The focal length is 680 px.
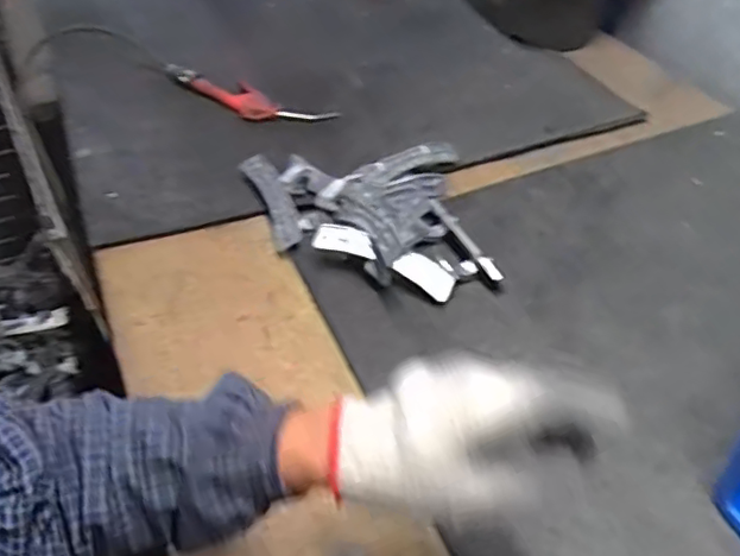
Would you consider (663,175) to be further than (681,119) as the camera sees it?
No

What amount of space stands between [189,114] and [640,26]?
2.560 feet

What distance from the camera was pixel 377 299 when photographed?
75.5 centimetres

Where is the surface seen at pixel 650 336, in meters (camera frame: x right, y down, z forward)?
(0.297, 0.062, 0.712)

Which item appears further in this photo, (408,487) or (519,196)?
(519,196)

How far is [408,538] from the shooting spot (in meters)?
0.545

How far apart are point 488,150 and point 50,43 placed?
0.752m

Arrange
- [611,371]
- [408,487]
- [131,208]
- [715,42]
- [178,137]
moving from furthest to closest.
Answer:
1. [715,42]
2. [178,137]
3. [131,208]
4. [611,371]
5. [408,487]

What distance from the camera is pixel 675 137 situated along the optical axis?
38.33 inches

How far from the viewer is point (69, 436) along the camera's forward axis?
1.387 feet

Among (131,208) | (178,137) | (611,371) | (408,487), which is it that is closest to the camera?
(408,487)

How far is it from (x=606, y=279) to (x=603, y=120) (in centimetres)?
32.4

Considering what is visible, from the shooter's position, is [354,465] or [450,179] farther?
[450,179]

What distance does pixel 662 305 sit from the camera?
737mm

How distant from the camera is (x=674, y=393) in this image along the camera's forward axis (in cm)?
65.5

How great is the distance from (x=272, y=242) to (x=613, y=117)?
0.545m

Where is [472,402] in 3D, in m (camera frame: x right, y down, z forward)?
(0.059, 0.072, 0.395)

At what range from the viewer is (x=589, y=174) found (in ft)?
3.026

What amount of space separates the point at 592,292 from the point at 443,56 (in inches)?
25.82

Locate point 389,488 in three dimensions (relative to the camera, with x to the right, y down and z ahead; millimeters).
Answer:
(11, 119, 390)

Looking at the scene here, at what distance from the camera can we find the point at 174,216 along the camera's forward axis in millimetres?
840

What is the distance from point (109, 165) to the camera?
91.5 centimetres

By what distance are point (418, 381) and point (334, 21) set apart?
1125 millimetres
